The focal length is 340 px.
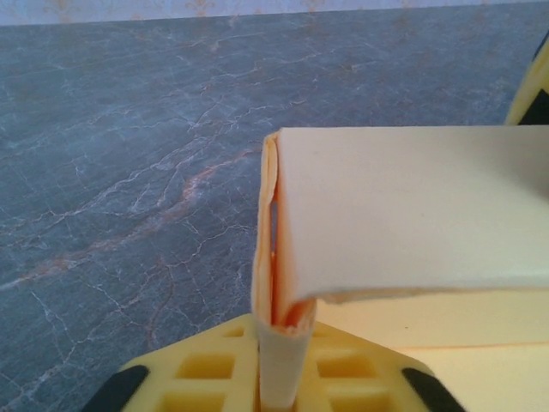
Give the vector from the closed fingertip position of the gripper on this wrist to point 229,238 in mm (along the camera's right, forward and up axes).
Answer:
(-22, 81, 19)

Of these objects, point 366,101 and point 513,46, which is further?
point 513,46

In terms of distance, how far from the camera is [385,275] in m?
0.061

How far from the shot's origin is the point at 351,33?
384 millimetres

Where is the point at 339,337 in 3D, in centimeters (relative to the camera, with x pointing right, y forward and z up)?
(1.6, 7.6, -3.0)

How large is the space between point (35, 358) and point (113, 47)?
0.939 feet

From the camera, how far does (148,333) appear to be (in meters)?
0.138

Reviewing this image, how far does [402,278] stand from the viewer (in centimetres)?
6.0

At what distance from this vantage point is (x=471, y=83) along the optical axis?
1.045ft

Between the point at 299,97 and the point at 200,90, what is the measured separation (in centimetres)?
8.1

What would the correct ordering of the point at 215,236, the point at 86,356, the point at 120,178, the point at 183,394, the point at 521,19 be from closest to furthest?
the point at 183,394
the point at 86,356
the point at 215,236
the point at 120,178
the point at 521,19

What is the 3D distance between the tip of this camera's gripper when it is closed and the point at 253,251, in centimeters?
7.8

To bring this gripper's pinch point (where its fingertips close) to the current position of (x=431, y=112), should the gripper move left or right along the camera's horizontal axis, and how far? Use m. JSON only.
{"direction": "right", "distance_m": 0.132}

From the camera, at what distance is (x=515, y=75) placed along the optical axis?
338 mm

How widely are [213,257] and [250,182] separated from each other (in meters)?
0.057

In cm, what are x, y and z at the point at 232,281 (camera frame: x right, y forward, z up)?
(-1.8, 15.7, -3.5)

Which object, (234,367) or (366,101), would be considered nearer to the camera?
(234,367)

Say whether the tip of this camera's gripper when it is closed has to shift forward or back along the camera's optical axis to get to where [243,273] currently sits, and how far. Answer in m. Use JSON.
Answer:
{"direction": "forward", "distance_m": 0.067}

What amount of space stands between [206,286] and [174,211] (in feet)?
0.165

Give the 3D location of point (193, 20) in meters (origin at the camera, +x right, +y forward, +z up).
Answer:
(-0.087, 0.379, 0.211)

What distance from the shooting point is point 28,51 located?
29.9 centimetres

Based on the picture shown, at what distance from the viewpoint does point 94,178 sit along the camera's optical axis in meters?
0.197

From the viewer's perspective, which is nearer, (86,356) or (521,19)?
(86,356)

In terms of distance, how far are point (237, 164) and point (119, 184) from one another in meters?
0.070

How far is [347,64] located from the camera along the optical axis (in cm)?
32.6

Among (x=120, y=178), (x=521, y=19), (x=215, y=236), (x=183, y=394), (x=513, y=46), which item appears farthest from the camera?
(x=521, y=19)
